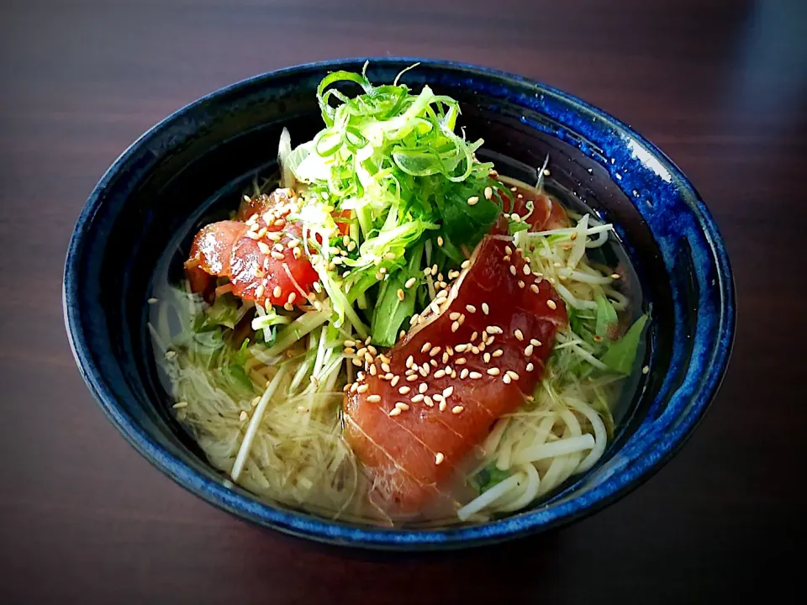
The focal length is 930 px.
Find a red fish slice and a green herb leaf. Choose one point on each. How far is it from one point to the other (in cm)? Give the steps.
Red fish slice: at (455, 377), depth: about 26.1 cm
Green herb leaf: at (625, 349), depth: about 27.8 cm
Gap across the image: about 5.2 cm
Depth gap = 27.8 - 26.1 = 1.7 cm
Total distance = sqrt(gap across the image^2 + depth gap^2) = sqrt(5.2^2 + 1.7^2) = 5.5 cm
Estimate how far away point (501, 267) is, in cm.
26.5
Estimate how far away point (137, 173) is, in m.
0.27
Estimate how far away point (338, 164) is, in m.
0.27
